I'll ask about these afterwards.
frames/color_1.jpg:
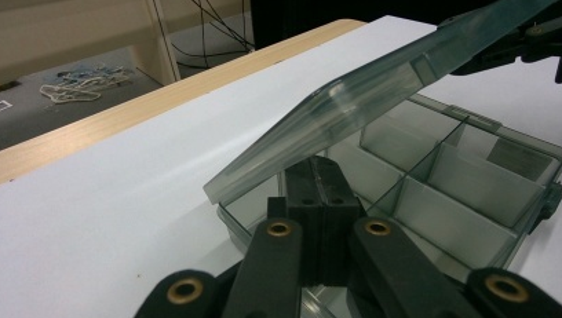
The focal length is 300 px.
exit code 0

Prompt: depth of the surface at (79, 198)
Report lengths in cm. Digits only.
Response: 23

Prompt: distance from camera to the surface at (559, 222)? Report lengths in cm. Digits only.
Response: 20

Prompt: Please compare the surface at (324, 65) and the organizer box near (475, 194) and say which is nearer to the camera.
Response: organizer box near (475, 194)

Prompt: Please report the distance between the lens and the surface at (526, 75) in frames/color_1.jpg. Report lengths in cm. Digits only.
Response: 36

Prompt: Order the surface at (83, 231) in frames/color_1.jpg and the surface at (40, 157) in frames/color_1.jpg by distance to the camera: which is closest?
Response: surface at (83, 231) in frames/color_1.jpg

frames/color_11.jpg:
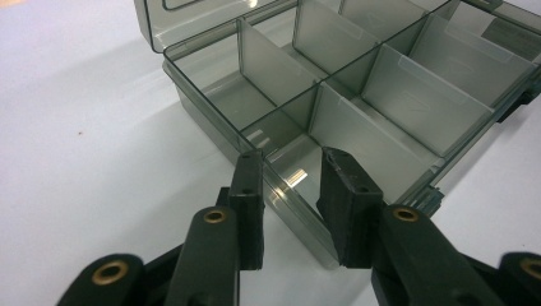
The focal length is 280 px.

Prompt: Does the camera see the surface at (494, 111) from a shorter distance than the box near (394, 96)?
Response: Yes

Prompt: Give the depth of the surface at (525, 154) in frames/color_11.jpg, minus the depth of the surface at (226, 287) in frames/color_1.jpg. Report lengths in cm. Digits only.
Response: 10

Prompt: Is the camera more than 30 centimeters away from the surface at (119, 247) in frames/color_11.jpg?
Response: No

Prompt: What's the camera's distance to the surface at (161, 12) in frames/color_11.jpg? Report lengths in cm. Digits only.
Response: 12

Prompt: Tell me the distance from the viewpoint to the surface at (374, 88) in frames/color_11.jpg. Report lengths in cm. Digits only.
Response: 17

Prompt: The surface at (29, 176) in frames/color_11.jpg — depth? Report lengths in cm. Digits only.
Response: 14

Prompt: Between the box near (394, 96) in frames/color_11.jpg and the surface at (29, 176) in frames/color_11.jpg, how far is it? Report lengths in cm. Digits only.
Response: 20

